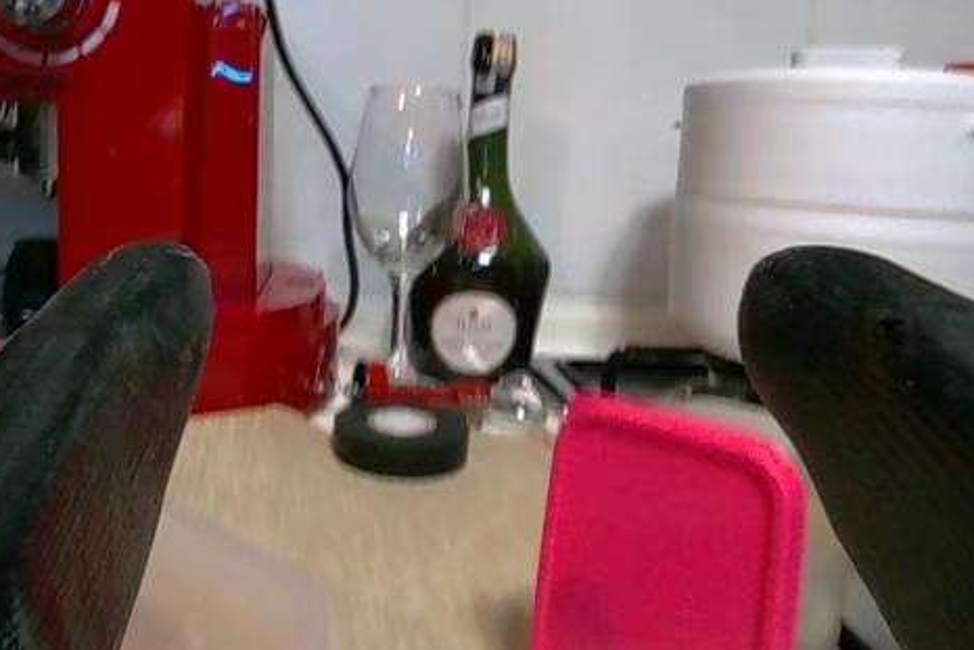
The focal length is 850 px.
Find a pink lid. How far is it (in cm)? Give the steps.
Location: (659, 588)
Edges: (540, 557), (802, 588)
Span in the image = √((802 − 540)² + (588 − 557)²) = 264 px
Real span ≈ 6.7 cm
Distance = focal length × real span ÷ span in the image = 850 × 6.7 ÷ 264 = 21.6 cm
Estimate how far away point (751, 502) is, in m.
0.190
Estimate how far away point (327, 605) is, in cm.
28.7
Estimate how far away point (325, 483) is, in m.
0.396
